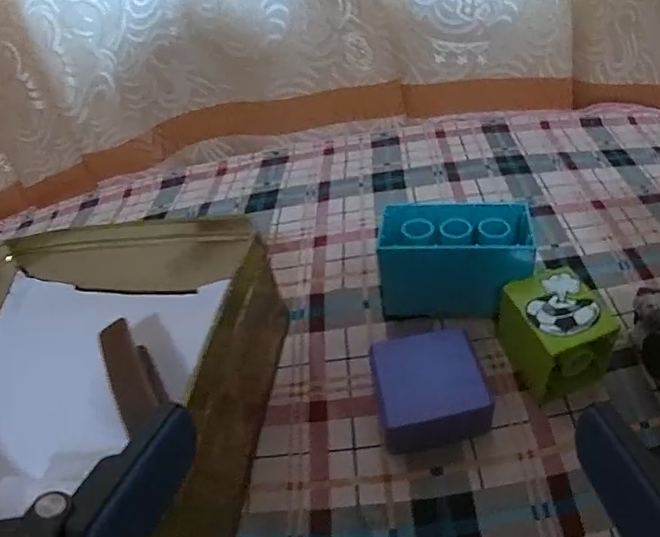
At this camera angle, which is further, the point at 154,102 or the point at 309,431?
the point at 154,102

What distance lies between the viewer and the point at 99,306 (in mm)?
239

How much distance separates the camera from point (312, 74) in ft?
1.086

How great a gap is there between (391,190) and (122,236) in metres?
0.163

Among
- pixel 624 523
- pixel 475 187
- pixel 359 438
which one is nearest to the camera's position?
pixel 624 523

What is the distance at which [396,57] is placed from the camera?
0.326 m

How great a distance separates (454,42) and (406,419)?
0.284 metres

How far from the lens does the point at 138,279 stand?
9.35 inches

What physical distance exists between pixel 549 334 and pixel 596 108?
11.34 inches

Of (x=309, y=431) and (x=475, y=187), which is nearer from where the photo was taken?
(x=309, y=431)

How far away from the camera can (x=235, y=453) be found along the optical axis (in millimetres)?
149

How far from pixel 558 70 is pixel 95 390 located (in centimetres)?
38.6

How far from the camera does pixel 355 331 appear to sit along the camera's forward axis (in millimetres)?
203

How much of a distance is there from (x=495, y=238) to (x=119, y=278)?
0.647 ft

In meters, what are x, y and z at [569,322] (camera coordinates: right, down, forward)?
(0.084, 0.019, 0.145)

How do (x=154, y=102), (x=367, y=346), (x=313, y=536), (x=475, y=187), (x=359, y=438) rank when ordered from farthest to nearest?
(x=154, y=102) → (x=475, y=187) → (x=367, y=346) → (x=359, y=438) → (x=313, y=536)

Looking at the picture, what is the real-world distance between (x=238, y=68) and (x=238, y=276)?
0.778ft

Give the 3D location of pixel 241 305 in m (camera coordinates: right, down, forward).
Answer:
(-0.032, 0.013, 0.165)

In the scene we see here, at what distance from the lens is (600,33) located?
0.292m

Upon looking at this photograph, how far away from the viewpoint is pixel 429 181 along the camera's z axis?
11.23 inches

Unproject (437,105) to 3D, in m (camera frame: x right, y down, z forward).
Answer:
(0.085, -0.133, 0.348)

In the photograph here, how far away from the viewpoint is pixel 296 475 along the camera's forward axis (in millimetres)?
156

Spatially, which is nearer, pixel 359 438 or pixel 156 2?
pixel 359 438
